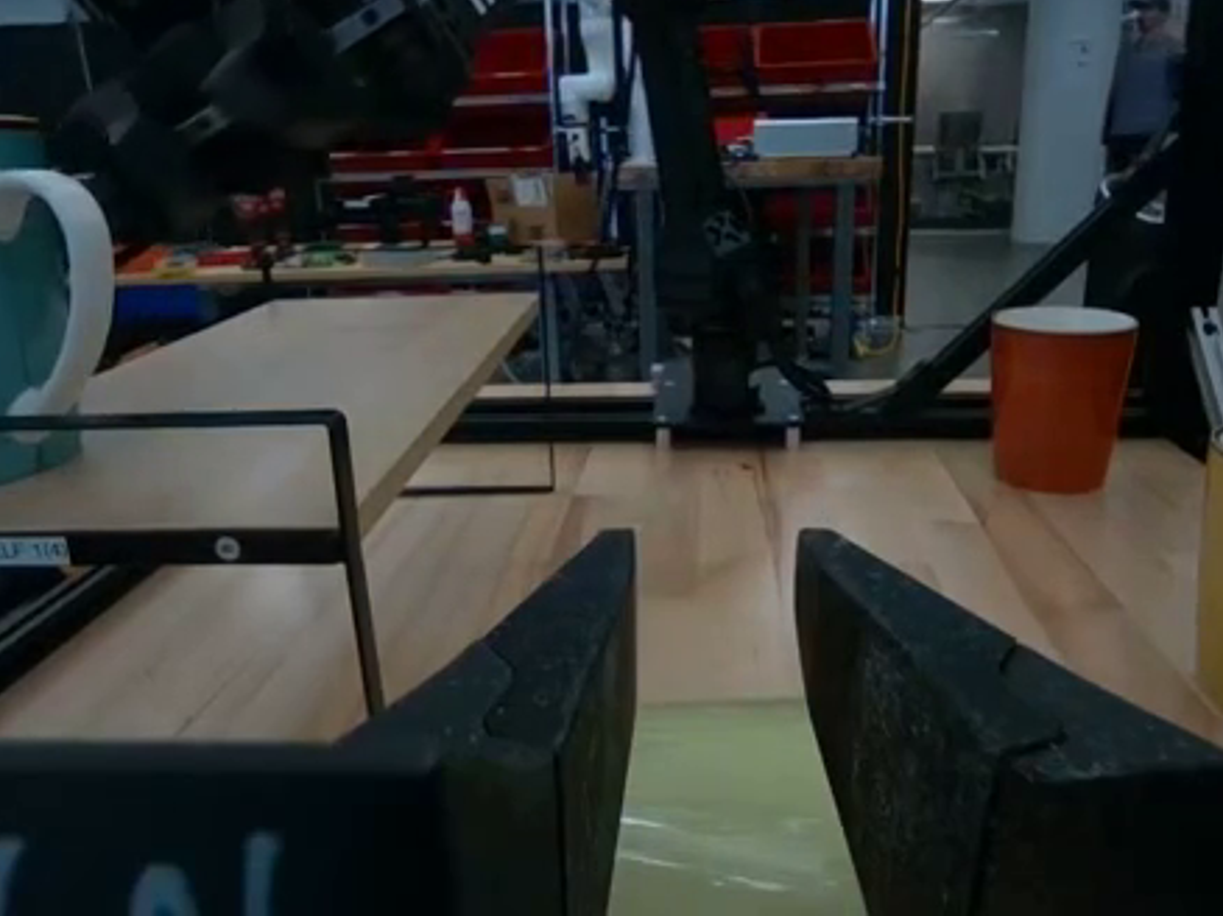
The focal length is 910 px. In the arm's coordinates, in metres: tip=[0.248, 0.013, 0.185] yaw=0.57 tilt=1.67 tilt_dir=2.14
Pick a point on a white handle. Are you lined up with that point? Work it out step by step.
White handle: at (90, 289)
Where the gripper would land if lowered straight down: below the image
Offset right in the image ≈ -0.188 m
Offset up in the image ≈ 0.183 m
Image right, in the arm's axes = (cos(yaw), sin(yaw)) = (cos(0.57), sin(0.57)) = (0.842, 0.540)
Image up, in the arm's axes = (-sin(yaw), cos(yaw)) = (-0.540, 0.842)
Move = offset right × image right + offset up × image up = -0.188 × (0.842, 0.540) + 0.183 × (-0.540, 0.842) = (-0.257, 0.053) m
Target = tip + move = (0.248, 0.013) + (-0.257, 0.053) = (-0.009, 0.066) m
Length of the move = √((-0.257)² + 0.053²) = 0.262 m
Lined up (within 0.02 m)? 0.262 ≥ 0.02, so no
